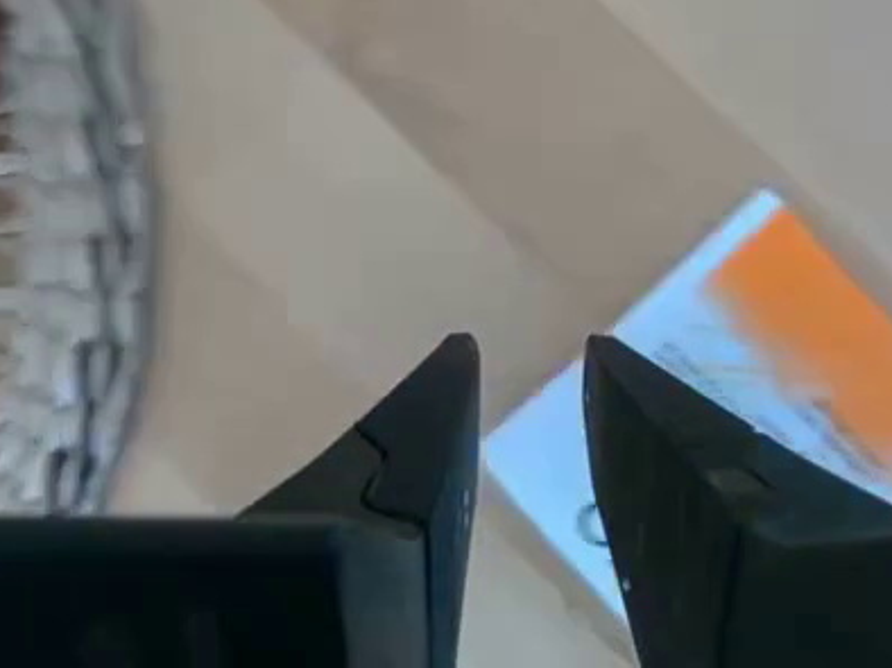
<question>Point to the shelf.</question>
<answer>I can't answer that: there isn't a shelf in the photo.</answer>
<question>In order to align with the white-and-orange sachet seen at column 764, row 386, should the arm translate left or right?</question>
<answer>Right</answer>
